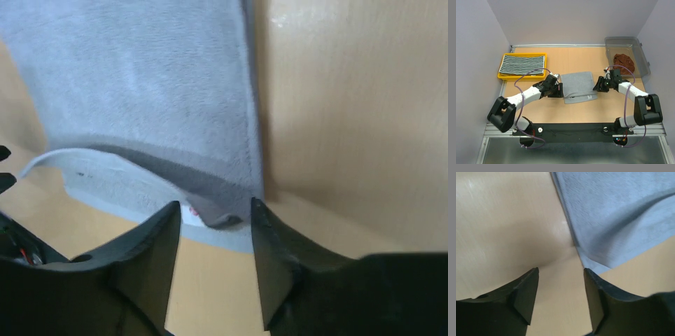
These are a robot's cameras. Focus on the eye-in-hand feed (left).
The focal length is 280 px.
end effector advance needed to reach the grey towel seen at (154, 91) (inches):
2.8
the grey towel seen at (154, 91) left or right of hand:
left
